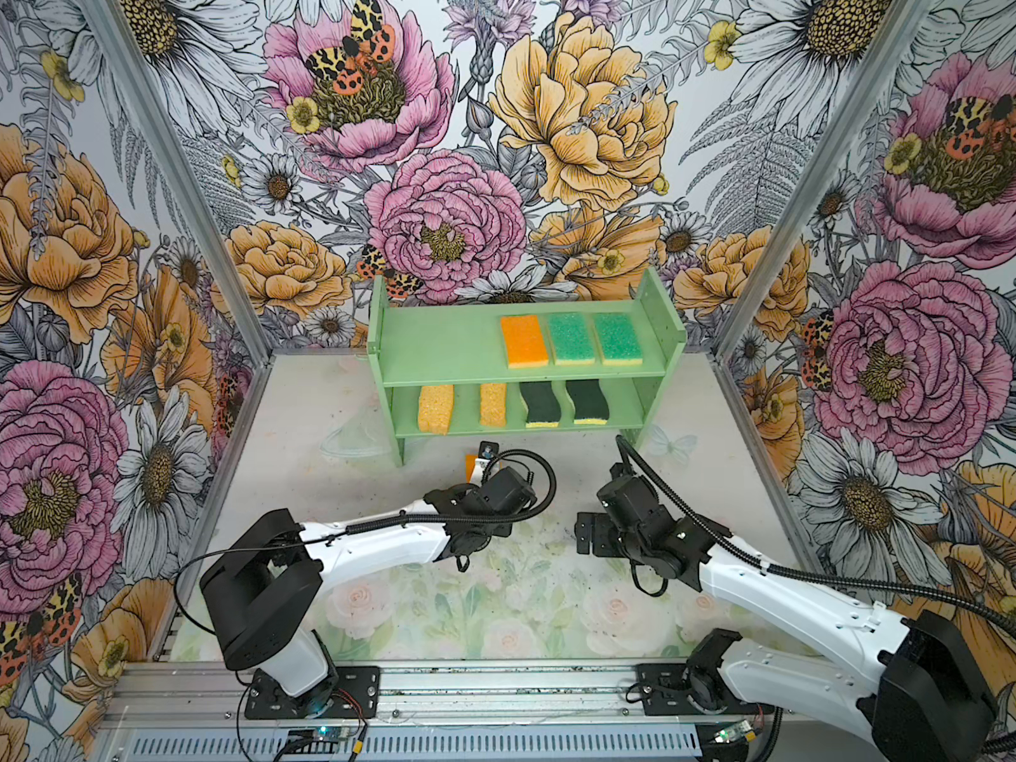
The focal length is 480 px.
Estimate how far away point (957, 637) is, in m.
0.425
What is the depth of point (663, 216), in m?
1.014
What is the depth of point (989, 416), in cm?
63.7
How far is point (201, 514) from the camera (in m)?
1.002
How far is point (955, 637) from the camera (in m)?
0.424
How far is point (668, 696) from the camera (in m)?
0.743
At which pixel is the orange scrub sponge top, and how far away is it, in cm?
(526, 347), 84.2 cm
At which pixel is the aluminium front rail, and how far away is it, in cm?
(444, 691), 76.5 cm
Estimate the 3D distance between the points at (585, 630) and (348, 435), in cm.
62.1
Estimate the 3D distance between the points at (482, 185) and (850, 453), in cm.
84.8
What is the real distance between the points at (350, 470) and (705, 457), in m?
0.758
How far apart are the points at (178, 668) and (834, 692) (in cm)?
91.4
